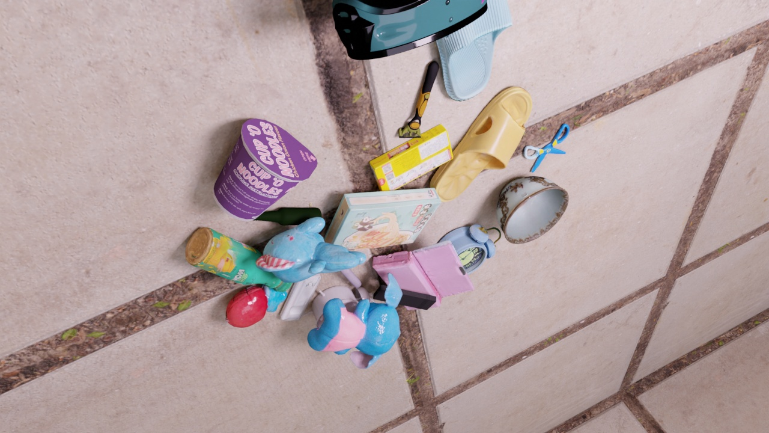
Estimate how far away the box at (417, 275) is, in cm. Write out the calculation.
Edges: (372, 258), (472, 288)
Actual size ≈ 23.1 cm
Apparent size = √((472 − 372)² + (288 − 258)²) = 104 px
Focal length ≈ 550 px
Distance from the camera = focal length × actual size ÷ apparent size = 550 × 23.1 ÷ 104 = 122.2 cm
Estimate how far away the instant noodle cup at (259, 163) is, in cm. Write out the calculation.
Edges: (287, 131), (231, 214)
Actual size ≈ 15.3 cm
Apparent size = √((287 − 231)² + (214 − 131)²) = 100 px
Distance from the camera = focal length × actual size ÷ apparent size = 550 × 15.3 ÷ 100 = 84.2 cm
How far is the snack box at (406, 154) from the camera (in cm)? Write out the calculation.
Edges: (376, 179), (449, 139)
Actual size ≈ 15.4 cm
Apparent size = √((449 − 376)² + (179 − 139)²) = 83 px
Distance from the camera = focal length × actual size ÷ apparent size = 550 × 15.4 ÷ 83 = 102.0 cm
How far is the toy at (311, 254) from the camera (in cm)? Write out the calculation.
Edges: (256, 263), (366, 256)
Actual size ≈ 19.1 cm
Apparent size = √((366 − 256)² + (263 − 256)²) = 110 px
Distance from the camera = focal length × actual size ÷ apparent size = 550 × 19.1 ÷ 110 = 95.5 cm
